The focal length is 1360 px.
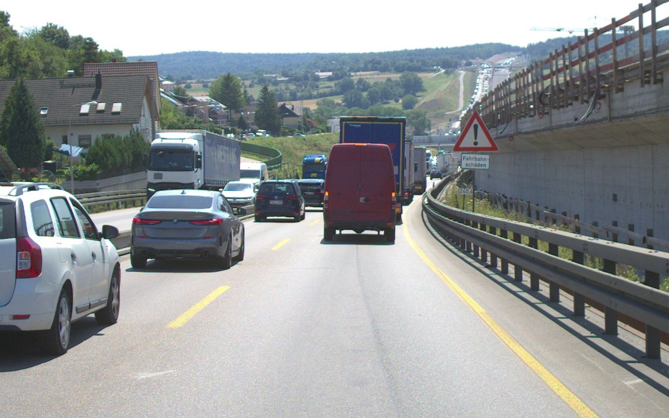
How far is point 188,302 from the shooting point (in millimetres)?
17569

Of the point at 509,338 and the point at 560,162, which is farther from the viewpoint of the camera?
the point at 560,162

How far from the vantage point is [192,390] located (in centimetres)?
1010

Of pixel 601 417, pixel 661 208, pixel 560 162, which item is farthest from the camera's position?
pixel 560 162

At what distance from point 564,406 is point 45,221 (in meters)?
4.97

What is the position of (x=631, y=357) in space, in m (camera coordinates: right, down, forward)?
(2.71, 1.34, 12.37)

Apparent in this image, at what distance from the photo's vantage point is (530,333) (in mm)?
14309

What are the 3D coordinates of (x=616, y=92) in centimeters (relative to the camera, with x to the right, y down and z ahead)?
(678, -279, 3271)

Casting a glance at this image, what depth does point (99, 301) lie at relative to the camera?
44.3ft

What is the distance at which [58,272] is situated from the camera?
38.1 ft

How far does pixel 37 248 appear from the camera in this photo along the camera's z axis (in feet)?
36.9

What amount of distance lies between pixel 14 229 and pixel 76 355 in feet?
5.54

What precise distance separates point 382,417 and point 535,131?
4227cm

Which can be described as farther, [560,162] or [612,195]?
[560,162]

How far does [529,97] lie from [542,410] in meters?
41.8

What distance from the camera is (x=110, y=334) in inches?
547

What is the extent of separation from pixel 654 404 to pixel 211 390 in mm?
3221

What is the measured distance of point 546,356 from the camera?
40.7 ft

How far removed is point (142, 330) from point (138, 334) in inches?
15.3

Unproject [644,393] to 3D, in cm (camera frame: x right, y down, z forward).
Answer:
(233, 138, 1020)

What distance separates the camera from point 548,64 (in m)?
44.0

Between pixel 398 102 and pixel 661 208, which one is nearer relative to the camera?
pixel 661 208

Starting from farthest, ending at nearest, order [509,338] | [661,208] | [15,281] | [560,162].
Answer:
[560,162] > [661,208] > [509,338] > [15,281]
